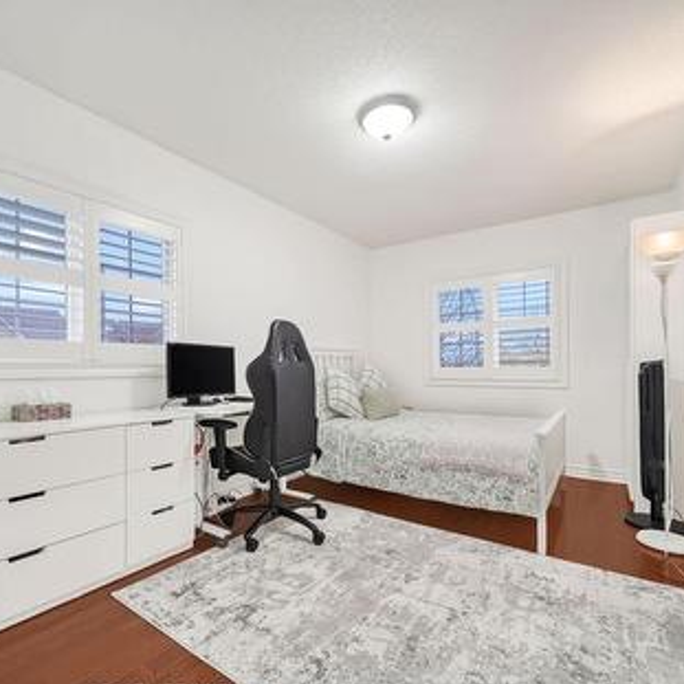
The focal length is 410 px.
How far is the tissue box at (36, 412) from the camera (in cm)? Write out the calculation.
Opposite edges: (9, 412), (72, 411)
True size: about 31.8 cm
Apparent size = sqrt((72 - 9)^2 + (412 - 411)^2) = 63 px
Distance = focal length * true size / apparent size = 410 * 31.8 / 63 = 207.0 cm
